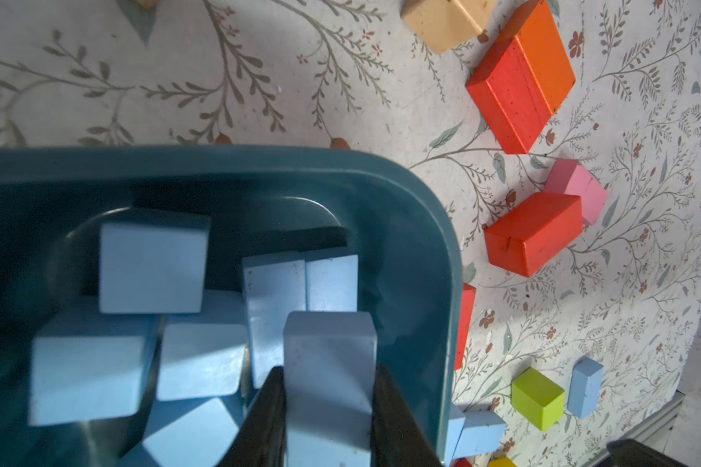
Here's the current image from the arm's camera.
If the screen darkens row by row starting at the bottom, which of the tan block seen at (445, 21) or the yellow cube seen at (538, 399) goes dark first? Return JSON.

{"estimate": "the yellow cube"}

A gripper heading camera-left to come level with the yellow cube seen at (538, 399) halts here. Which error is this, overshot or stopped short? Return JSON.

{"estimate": "overshot"}

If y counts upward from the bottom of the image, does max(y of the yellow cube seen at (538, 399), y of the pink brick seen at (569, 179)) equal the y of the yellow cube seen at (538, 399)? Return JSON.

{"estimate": "no"}

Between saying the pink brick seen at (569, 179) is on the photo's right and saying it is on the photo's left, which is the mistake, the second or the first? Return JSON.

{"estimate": "the second"}

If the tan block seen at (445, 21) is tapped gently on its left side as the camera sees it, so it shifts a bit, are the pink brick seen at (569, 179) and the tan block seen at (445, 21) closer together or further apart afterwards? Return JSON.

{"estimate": "closer together"}

